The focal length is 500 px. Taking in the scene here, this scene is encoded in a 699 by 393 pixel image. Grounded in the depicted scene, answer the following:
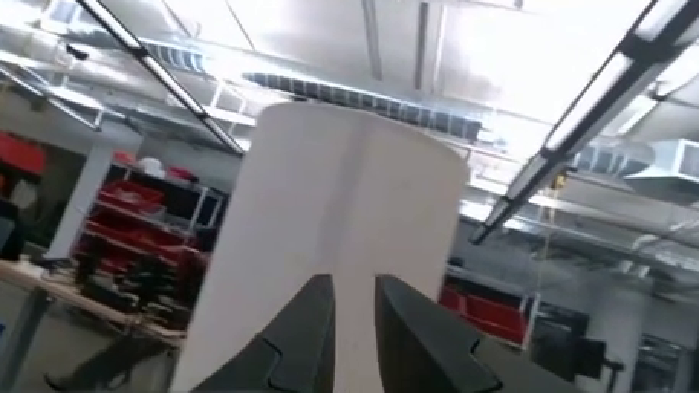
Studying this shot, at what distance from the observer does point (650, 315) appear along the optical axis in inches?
178.34

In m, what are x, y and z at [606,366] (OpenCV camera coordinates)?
(2.131, 1.418, 4.212)

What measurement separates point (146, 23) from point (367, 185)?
4316 millimetres

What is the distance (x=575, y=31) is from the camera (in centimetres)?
295.6

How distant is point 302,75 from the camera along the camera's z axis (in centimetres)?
394.4

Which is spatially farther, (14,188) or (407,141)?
(14,188)

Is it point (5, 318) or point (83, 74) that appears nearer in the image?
point (5, 318)

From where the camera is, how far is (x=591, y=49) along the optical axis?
10.017 ft

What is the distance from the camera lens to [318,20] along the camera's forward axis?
11.639ft

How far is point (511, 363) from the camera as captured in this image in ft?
0.220

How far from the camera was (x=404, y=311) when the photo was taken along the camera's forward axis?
8.6 centimetres

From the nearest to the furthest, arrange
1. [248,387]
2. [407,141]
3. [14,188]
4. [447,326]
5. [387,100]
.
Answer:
[248,387]
[447,326]
[407,141]
[14,188]
[387,100]

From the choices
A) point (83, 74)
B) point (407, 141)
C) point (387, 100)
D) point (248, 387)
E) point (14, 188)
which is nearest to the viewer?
point (248, 387)

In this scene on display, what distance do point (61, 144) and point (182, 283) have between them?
2.946 metres

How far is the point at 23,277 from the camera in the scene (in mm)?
2449

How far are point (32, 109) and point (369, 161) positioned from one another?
5.415 metres

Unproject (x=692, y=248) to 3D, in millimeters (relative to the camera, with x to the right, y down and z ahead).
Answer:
(3016, 465, 4558)

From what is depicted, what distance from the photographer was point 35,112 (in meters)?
4.635

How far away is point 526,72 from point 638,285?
2.495 m

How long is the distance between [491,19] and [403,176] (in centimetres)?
306.6

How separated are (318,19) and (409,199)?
3.471 metres

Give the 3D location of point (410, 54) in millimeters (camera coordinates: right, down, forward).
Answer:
(427, -1013, 3614)

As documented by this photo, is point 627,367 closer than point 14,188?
No
